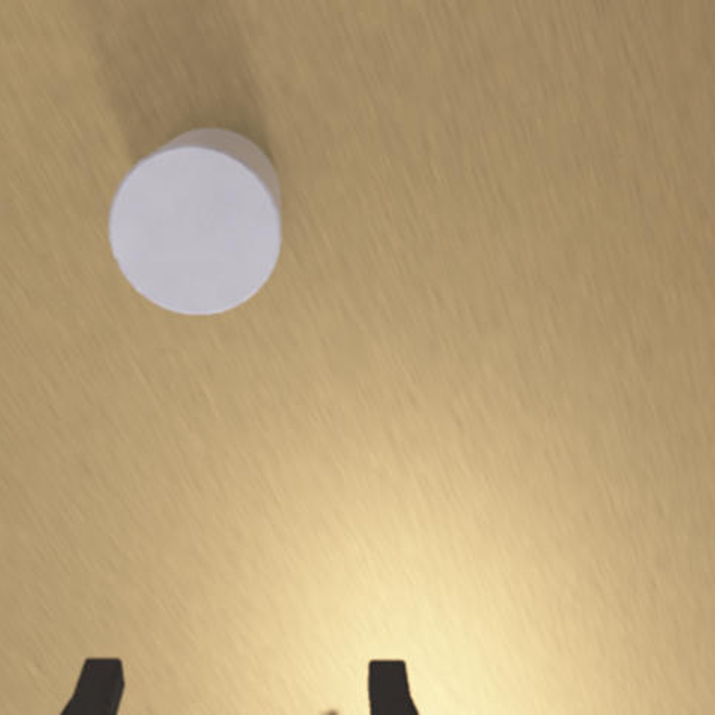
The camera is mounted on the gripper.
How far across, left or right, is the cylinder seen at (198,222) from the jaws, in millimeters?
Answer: 18 millimeters left.
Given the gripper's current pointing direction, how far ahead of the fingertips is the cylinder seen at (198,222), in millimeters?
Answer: Roughly 97 millimeters.
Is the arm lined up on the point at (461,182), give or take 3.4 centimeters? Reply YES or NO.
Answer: NO
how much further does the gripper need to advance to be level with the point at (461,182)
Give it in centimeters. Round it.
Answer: Roughly 16 centimeters.
